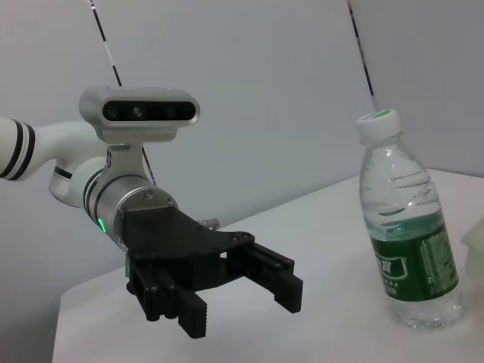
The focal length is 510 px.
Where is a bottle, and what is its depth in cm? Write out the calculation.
Pixel: (407, 236)
Opposite edges: (375, 113), (434, 327)
Size in the image = √((434 - 375)² + (327 - 113)²) = 222 px
Physical size ≈ 18.3 cm
Distance from the camera = focal length · physical size / size in the image = 510 · 18.3 / 222 = 42.0 cm
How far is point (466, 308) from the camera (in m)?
0.444
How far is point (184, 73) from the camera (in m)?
0.856
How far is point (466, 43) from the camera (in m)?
0.673
